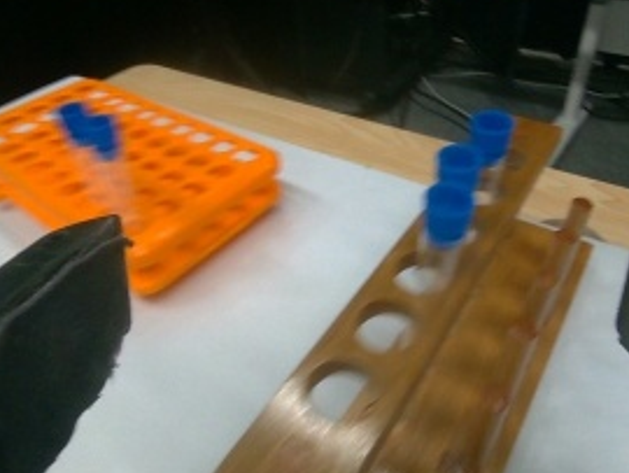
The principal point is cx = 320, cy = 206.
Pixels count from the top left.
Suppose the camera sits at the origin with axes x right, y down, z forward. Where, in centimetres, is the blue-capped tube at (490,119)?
[6.8, -3.5, 20.4]

